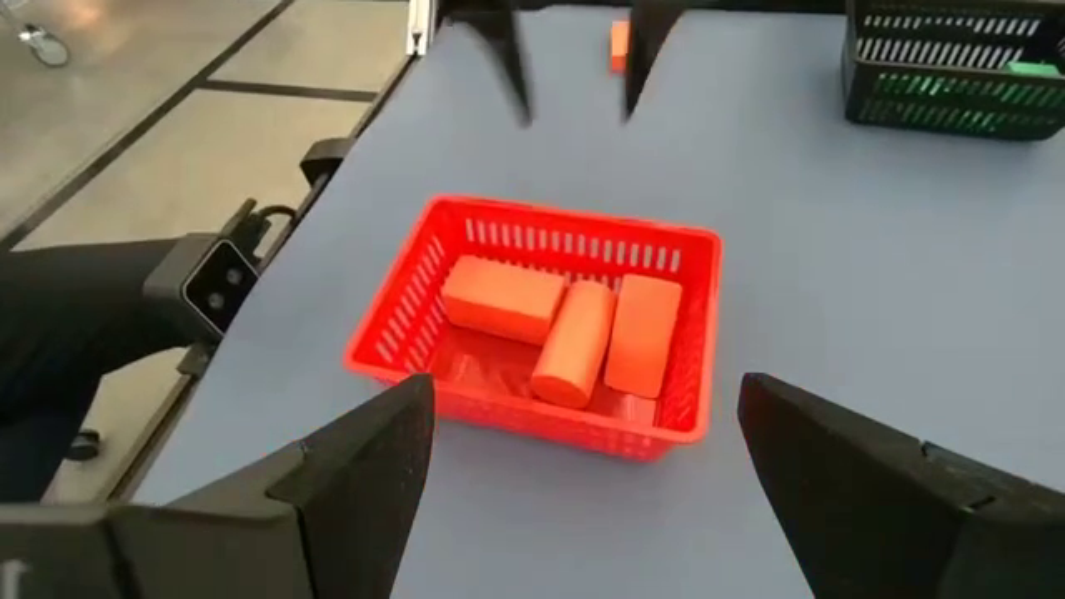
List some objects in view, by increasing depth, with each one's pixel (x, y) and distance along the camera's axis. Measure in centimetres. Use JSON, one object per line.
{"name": "orange cylinder", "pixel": [571, 358], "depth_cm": 24.6}
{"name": "orange rectangular block", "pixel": [644, 321], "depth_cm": 25.4}
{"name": "orange rectangular block", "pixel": [483, 295], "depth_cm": 26.8}
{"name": "red plastic basket", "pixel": [478, 378], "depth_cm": 27.6}
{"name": "black plastic basket", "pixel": [959, 67], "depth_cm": 33.2}

